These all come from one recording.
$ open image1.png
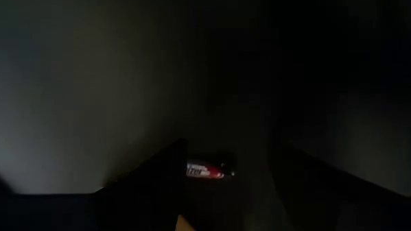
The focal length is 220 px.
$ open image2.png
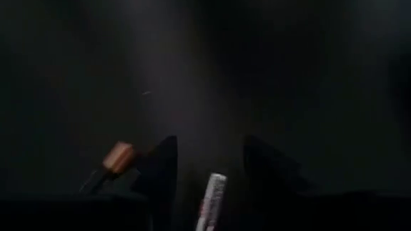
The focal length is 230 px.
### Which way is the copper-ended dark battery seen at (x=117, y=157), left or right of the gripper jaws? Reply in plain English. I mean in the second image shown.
Left, I think.

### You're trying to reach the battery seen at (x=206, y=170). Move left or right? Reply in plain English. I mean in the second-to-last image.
Left for the battery seen at (x=206, y=170).

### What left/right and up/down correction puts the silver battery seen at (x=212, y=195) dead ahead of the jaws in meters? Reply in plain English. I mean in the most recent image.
Go 0.006m right and 0.041m down.

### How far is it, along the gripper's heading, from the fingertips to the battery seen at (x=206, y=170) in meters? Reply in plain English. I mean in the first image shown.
0.017m.

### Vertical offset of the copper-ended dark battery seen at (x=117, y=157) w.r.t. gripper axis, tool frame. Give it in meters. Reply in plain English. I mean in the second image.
The copper-ended dark battery seen at (x=117, y=157) is 0.024m down.

